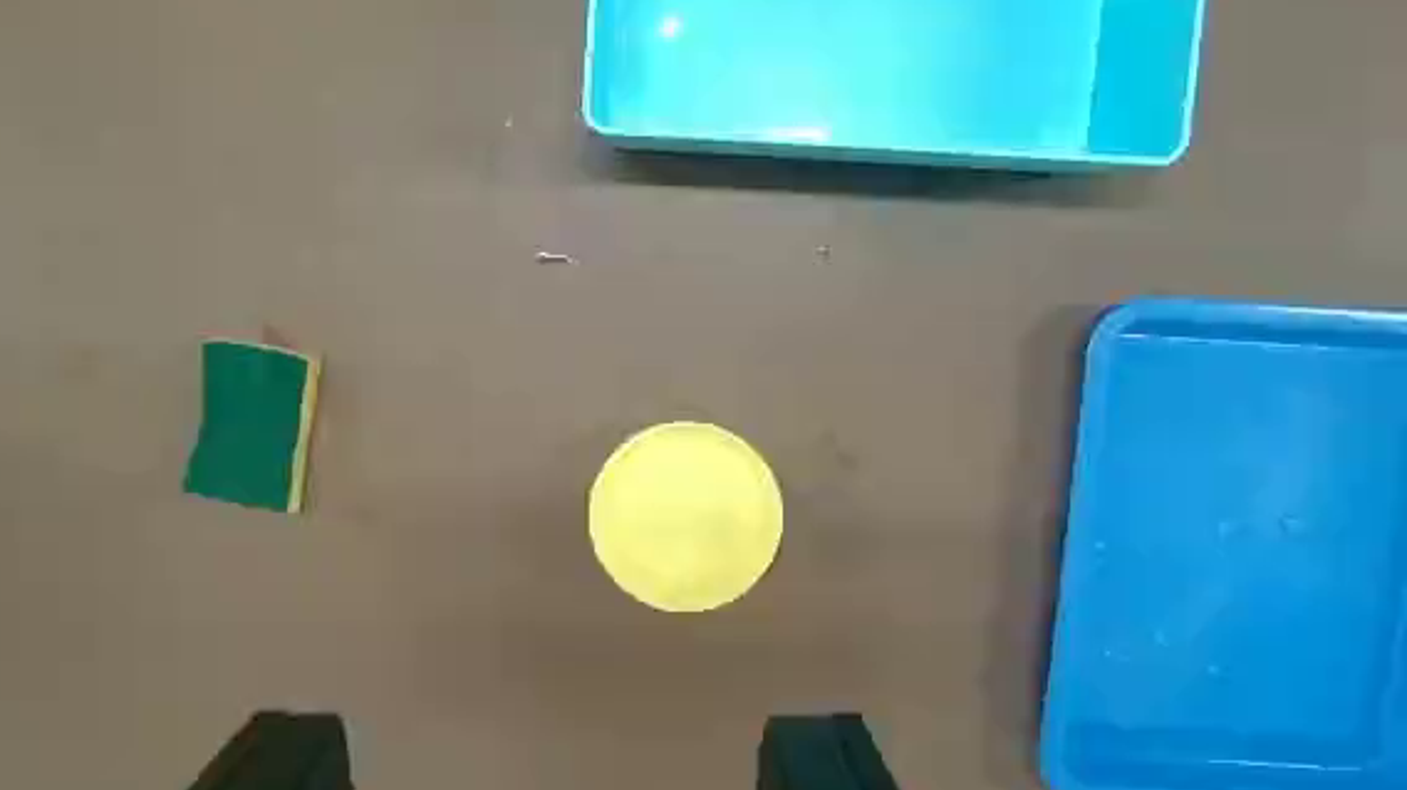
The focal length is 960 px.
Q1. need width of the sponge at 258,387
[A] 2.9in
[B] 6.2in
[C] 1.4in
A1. A

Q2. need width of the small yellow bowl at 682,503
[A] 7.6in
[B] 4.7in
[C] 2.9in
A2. B

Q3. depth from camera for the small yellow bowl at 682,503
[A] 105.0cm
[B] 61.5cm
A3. B

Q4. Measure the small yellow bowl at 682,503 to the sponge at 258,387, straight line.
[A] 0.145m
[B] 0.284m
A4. B

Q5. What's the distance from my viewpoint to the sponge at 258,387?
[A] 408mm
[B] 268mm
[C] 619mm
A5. C

